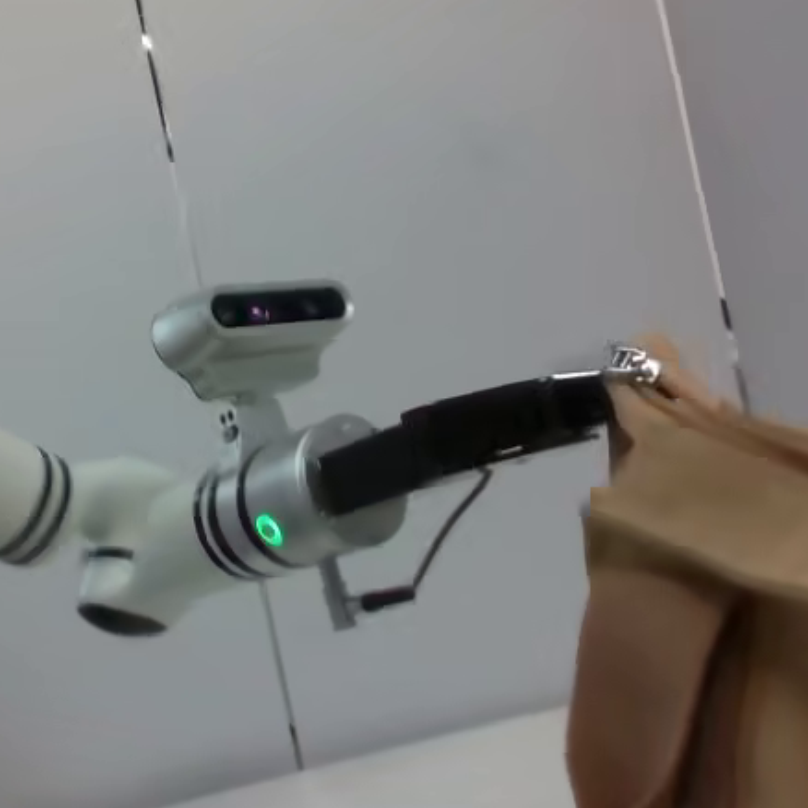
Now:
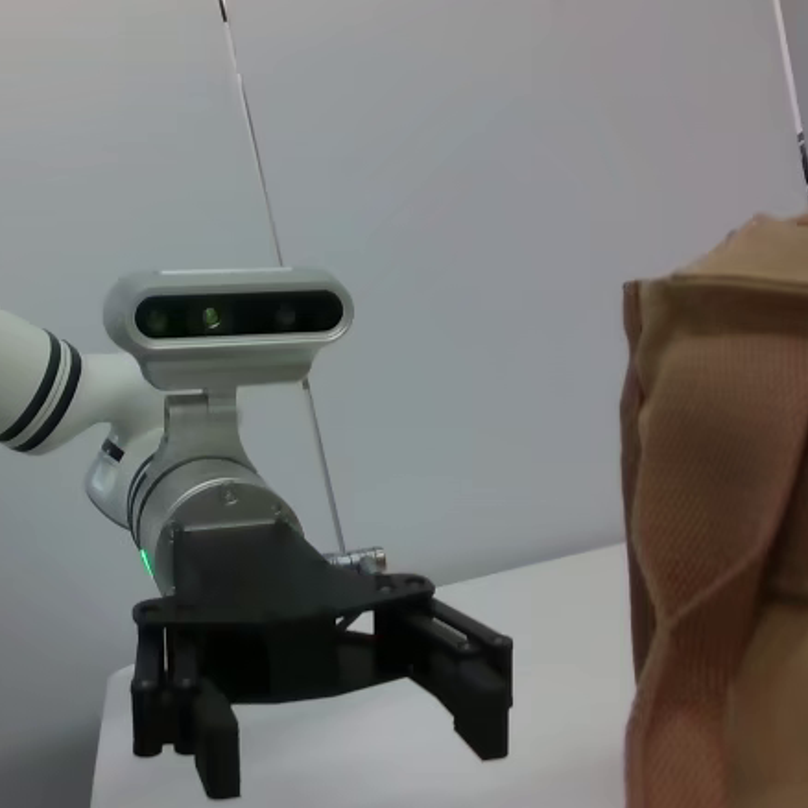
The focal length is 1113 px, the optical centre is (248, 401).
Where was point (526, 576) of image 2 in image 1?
[472, 742]
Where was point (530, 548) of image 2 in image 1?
[476, 712]
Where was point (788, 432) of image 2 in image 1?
[691, 668]
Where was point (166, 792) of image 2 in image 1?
out of view
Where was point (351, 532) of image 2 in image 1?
[298, 694]
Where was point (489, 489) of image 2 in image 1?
[435, 651]
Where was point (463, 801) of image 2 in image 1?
out of view
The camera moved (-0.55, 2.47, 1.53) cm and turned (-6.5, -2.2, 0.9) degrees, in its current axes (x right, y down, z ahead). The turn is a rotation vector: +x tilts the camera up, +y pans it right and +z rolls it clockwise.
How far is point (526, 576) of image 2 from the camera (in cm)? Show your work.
In image 1: (472, 742)
Lens distortion: small
Corrected for the turn = (472, 742) rotated by (6.5, 2.2, -0.9) degrees = (514, 606)
Shift in y = 606 - 576 = 30 px
Pixels from centre = 606 - 401 = 205 px
Depth = (focal length * move down - pixels from centre * move ahead) / shift = (1113 * 2.47 - 205 * 1.53) / 30 = (2749.11 - 313.65) / 30 = 2435.46 / 30 = 81.2 cm
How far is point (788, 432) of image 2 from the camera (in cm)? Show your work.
In image 1: (691, 668)
Lens distortion: small
Corrected for the turn = (691, 668) rotated by (6.5, 2.2, -0.9) degrees = (735, 533)
Shift in y = 533 - 432 = 101 px
Pixels from centre = 533 - 401 = 132 px
Depth = (focal length * move down - pixels from centre * move ahead) / shift = (1113 * 2.47 - 132 * 1.53) / 101 = (2749.11 - 201.96) / 101 = 2547.15 / 101 = 25.2 cm
